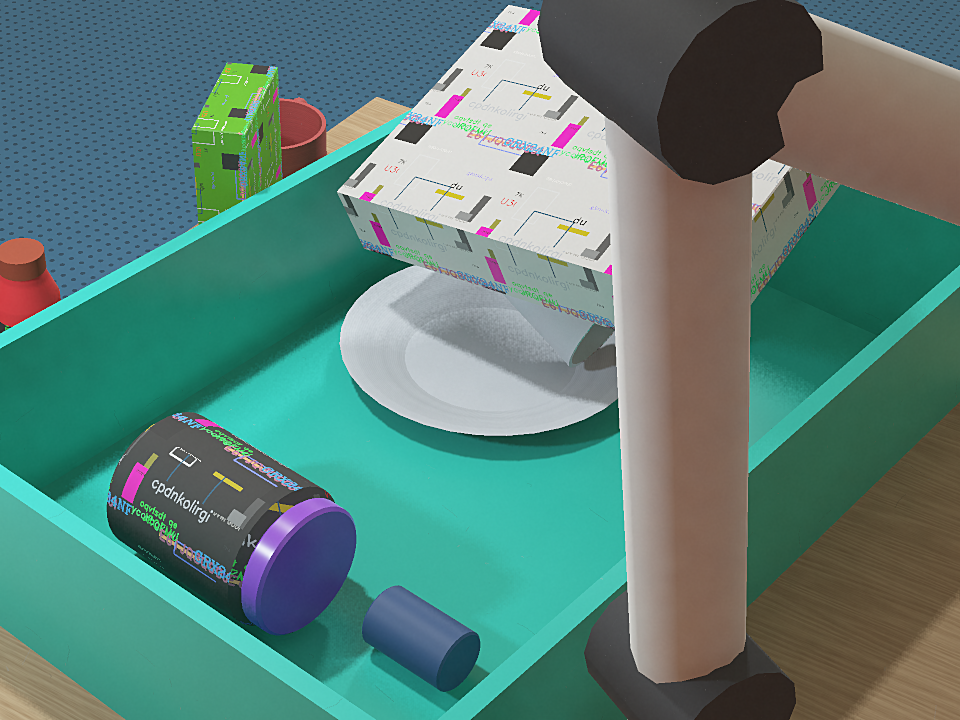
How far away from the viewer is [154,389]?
1.193 metres

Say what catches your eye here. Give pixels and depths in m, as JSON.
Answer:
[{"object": "jar", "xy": [231, 523], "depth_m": 1.009}, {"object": "plate", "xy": [467, 359], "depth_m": 1.260}]

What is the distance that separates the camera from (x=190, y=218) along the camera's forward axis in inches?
107.84

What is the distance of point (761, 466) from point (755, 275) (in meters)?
0.145

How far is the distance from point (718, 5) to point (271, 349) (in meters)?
0.742

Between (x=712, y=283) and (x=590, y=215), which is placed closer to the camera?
(x=712, y=283)

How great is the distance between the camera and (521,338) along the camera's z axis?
4.204 feet

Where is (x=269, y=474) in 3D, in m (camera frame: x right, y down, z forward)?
(-0.118, 0.064, 1.032)

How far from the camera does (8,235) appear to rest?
8.819 feet

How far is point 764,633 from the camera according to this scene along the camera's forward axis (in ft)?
3.508

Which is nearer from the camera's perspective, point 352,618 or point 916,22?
point 352,618

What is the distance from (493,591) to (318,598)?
10.7 cm

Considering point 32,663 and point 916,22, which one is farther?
point 916,22

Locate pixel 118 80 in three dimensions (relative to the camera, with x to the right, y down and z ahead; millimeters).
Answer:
(-605, -467, 3069)

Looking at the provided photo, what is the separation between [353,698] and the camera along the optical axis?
1016mm

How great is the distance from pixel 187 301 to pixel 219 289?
0.093 feet

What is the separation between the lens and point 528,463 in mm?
1180

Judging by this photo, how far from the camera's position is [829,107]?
0.603 m
